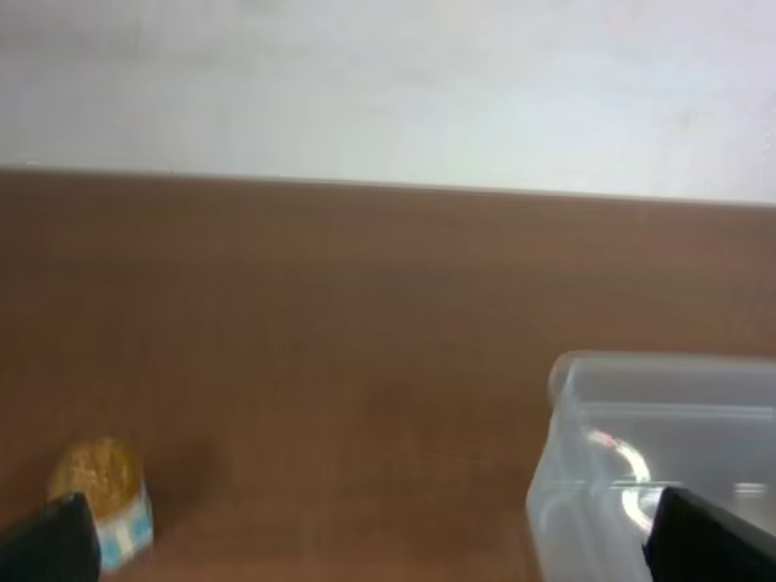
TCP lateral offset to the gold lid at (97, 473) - 13 centimeters left
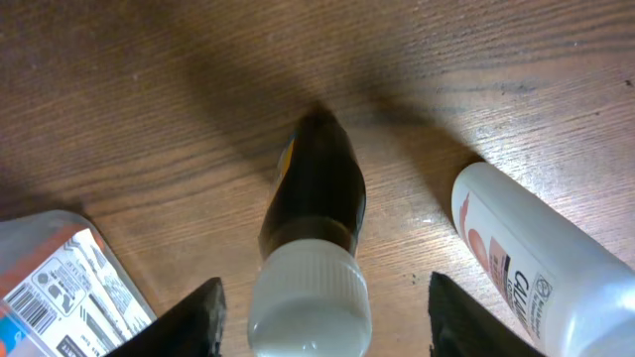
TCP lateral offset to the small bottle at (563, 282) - 8 centimeters right
